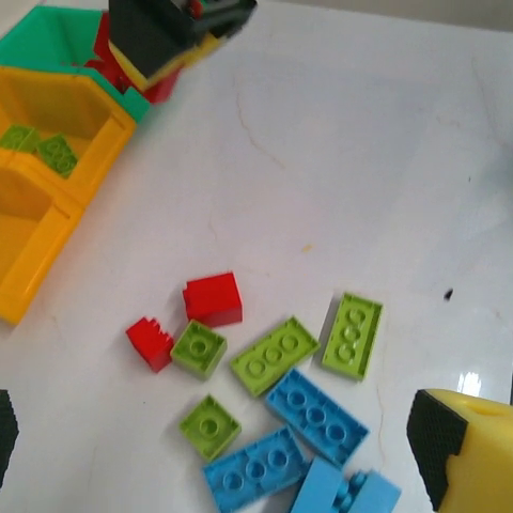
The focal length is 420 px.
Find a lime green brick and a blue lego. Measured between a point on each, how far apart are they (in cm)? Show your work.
Lime green brick: at (208, 426), depth ~ 28.6 cm
Blue lego: at (323, 422), depth ~ 27.7 cm
Gap across the image ~ 7.6 cm
Depth gap = 28.6 - 27.7 = 0.9 cm
Distance = sqrt(gap across the image**2 + depth gap**2) = sqrt(7.6**2 + 0.9**2) = 7.7 cm
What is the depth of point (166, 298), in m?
0.363
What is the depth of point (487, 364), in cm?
30.8
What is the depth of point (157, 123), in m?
0.489
